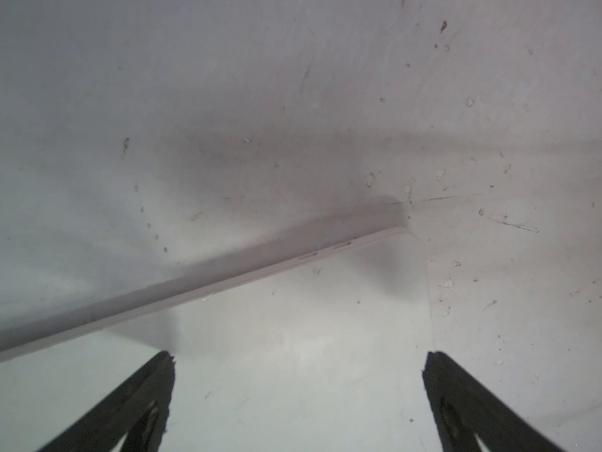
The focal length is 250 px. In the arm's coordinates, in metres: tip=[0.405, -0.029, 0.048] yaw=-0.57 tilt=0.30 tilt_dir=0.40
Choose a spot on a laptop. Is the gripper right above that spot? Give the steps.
Laptop: at (262, 313)
Going straight down, the gripper lands at: (296, 328)
Gap right in the picture ~ -0.016 m
Gap up in the picture ~ 0.008 m
Picture right, in the arm's axes = (cos(yaw), sin(yaw)) = (cos(-0.57), sin(-0.57)) = (0.842, -0.540)
Picture up, in the arm's axes = (-sin(yaw), cos(yaw)) = (0.540, 0.842)
Move = gap right * picture right + gap up * picture up = -0.016 * (0.842, -0.540) + 0.008 * (0.540, 0.842) = (-0.009, 0.015) m
New position = tip + move = (0.405, -0.029) + (-0.009, 0.015) = (0.396, -0.014) m
Length of the move = sqrt((-0.009)**2 + 0.015**2) = 0.017 m
Lined up (within 0.02 m)? 0.017 < 0.02, so yes
